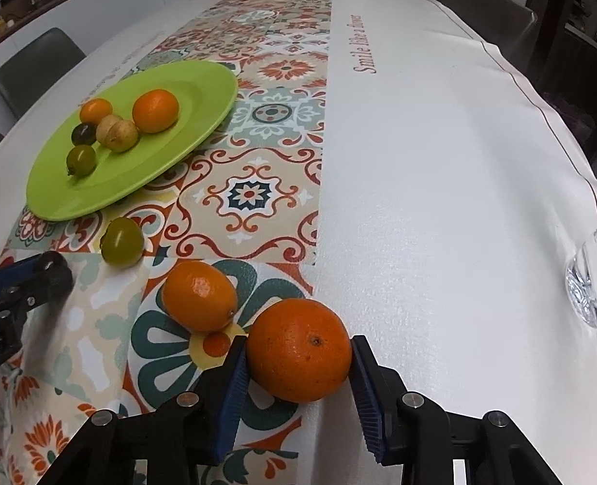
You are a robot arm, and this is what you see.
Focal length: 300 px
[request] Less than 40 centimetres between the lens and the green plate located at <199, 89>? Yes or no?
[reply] Yes
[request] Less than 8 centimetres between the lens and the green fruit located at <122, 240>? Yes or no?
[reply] No
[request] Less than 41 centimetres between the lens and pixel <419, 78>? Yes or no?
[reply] Yes
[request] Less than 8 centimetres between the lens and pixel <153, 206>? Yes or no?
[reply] No
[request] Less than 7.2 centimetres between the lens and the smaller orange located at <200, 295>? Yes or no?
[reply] No
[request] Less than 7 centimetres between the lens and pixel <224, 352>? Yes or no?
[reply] No
